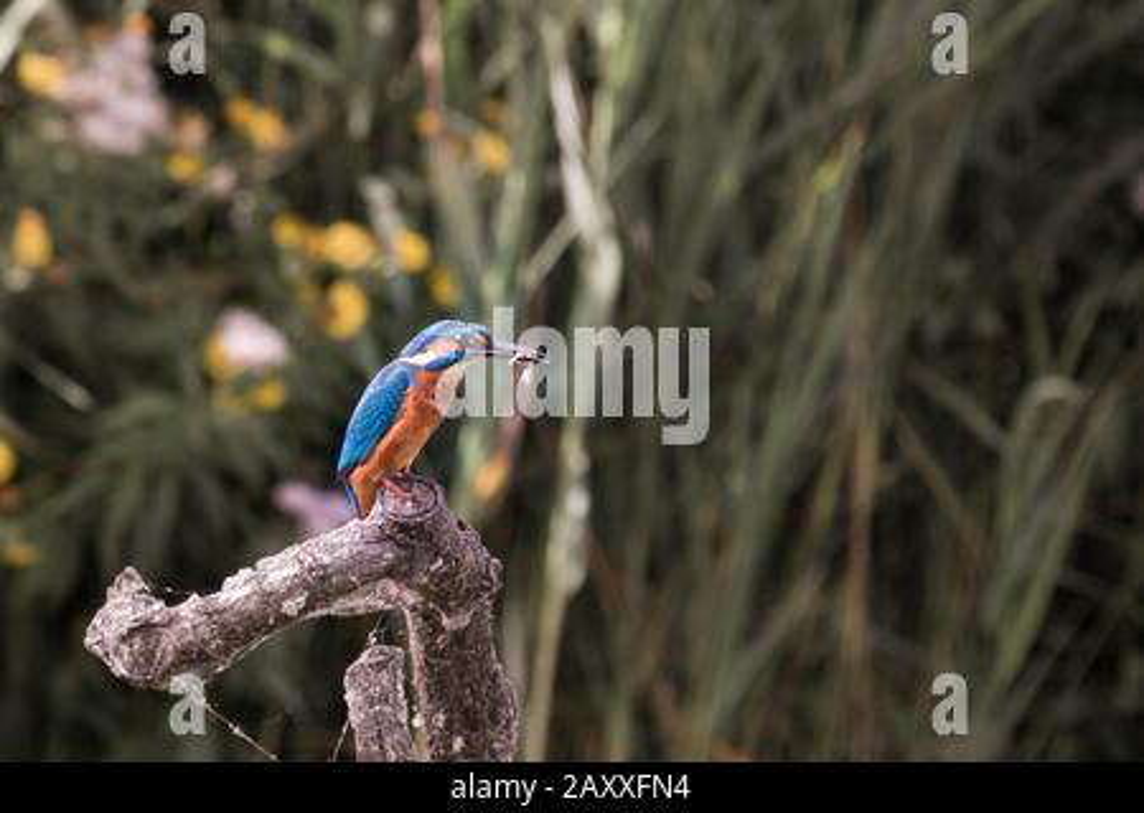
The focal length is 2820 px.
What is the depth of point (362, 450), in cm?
158.8
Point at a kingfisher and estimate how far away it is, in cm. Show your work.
Position in the image: (413, 405)
Opposite edges: (344, 486), (481, 326)
Span in the image = √((481 - 344)² + (486 - 326)²) = 211 px
True span ≈ 11.8 cm
Distance from the camera = focal length · true span / span in the image = 2820 · 11.8 / 211 = 157.7 cm
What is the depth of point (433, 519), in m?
1.540
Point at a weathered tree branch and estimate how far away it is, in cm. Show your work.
Position in the image: (349, 585)
Opposite edges: (100, 611), (491, 636)
Span in the image = √((491 - 100)² + (636 - 611)²) = 392 px
True span ≈ 21.3 cm
Distance from the camera = focal length · true span / span in the image = 2820 · 21.3 / 392 = 153.2 cm
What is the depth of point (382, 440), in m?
1.581
